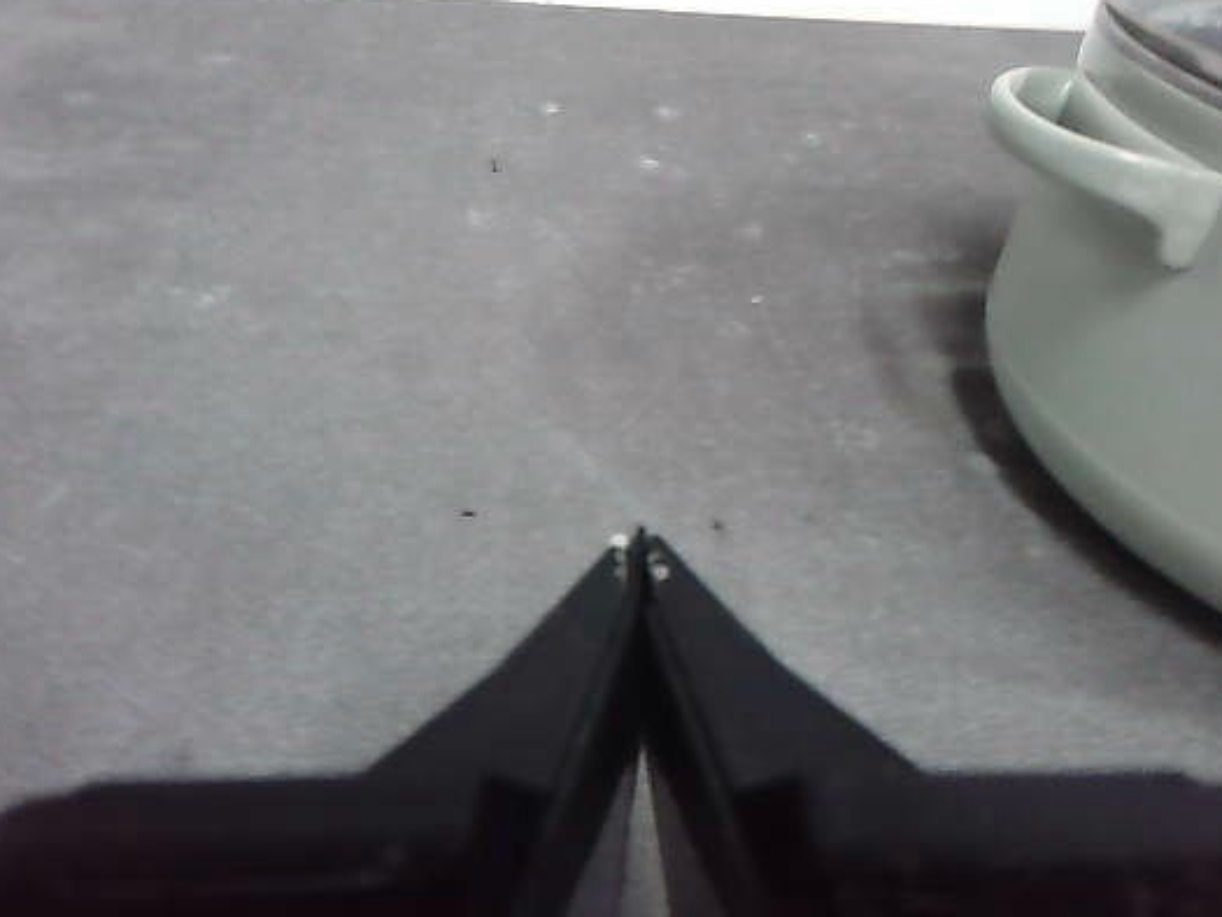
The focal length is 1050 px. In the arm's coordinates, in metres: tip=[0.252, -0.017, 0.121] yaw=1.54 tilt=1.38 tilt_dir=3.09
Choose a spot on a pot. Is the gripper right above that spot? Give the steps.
Pot: at (1195, 359)
Spot straight below the gripper: below the image
Error right in the image ≈ 0.143 m
Error up in the image ≈ 0.127 m
Image right, in the arm's axes = (cos(yaw), sin(yaw)) = (cos(1.54), sin(1.54)) = (0.031, 1.000)
Image up, in the arm's axes = (-sin(yaw), cos(yaw)) = (-1.000, 0.031)
Move = error right × image right + error up × image up = 0.143 × (0.031, 1.000) + 0.127 × (-1.000, 0.031) = (-0.123, 0.147) m
Goal = tip + move = (0.252, -0.017) + (-0.123, 0.147) = (0.129, 0.130) m
Distance to move = √((-0.123)² + 0.147²) = 0.192 m
Lined up (within 0.02 m)? 0.192 ≥ 0.02, so no
